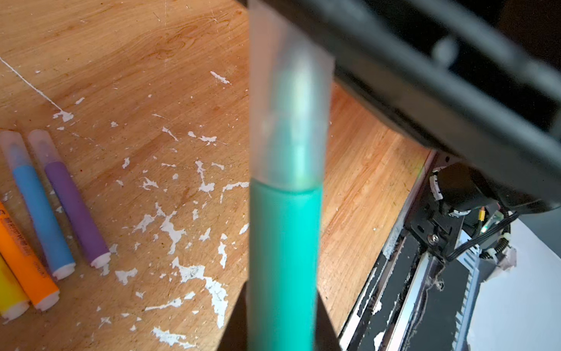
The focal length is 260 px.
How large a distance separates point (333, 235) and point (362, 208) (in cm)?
5.8

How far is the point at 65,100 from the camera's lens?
0.261m

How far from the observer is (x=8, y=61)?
0.253 m

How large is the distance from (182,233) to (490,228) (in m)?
0.418

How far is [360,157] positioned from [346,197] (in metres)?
0.066

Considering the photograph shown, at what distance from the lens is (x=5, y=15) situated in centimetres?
26.6

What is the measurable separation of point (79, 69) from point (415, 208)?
0.451 m

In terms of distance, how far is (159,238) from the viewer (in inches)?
9.93

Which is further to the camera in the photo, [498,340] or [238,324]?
[498,340]

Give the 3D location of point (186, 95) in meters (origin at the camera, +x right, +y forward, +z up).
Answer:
(-0.117, 0.311, 0.094)

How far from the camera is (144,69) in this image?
0.996ft

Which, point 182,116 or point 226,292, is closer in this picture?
point 226,292

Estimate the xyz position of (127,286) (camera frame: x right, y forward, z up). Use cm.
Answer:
(-13.3, 23.2, -8.8)

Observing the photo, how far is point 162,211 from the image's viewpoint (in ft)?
0.855

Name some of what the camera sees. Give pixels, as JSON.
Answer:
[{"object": "green pen", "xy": [283, 263]}]

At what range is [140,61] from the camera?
0.999ft

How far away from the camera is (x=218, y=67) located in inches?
13.49
